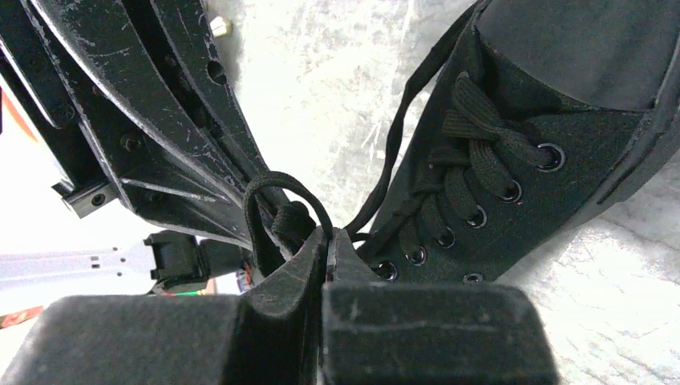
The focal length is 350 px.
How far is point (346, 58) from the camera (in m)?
0.263
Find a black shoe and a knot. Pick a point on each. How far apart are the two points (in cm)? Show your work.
Black shoe: at (528, 156), depth ≈ 10.9 cm
Knot: at (293, 224), depth ≈ 13.9 cm
Difference in the image plane ≈ 8.2 cm
Depth difference = 13.9 - 10.9 = 3.0 cm
Distance = √(difference in the image plane² + depth difference²) = √(8.2² + 3.0²) = 8.7 cm
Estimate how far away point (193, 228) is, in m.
0.155
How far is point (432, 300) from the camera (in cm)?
3.4
